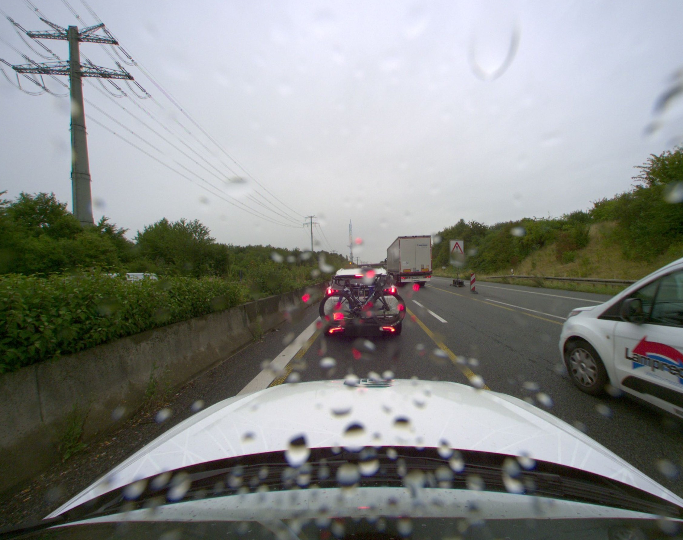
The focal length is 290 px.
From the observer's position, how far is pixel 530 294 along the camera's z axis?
14949mm

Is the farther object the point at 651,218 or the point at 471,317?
the point at 651,218

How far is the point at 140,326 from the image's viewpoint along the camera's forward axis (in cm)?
372

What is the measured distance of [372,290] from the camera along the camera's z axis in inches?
233

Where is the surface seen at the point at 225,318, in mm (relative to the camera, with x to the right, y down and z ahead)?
(-2150, 903, 5725)

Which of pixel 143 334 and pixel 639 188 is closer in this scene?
pixel 143 334

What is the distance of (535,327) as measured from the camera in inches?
271

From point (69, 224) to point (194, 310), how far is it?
38752mm

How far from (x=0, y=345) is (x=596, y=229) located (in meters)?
38.1

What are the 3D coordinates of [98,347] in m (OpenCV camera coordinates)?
(-2.41, 0.76, 3.15)

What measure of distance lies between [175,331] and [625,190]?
32.0 m

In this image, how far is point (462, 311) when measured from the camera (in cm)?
976

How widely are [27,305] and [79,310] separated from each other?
438mm

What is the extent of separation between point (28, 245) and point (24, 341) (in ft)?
91.3

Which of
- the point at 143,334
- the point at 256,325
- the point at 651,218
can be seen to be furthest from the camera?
the point at 651,218

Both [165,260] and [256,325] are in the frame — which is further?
[165,260]

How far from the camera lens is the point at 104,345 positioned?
3225 mm

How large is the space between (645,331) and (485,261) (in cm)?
4244

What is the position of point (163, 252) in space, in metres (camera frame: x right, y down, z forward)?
(-25.10, -2.49, 44.03)

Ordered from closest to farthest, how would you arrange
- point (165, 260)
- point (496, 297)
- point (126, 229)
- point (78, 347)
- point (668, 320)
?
point (668, 320) < point (78, 347) < point (496, 297) < point (126, 229) < point (165, 260)

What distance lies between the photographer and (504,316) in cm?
871

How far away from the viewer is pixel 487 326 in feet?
23.8

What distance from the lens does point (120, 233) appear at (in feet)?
127
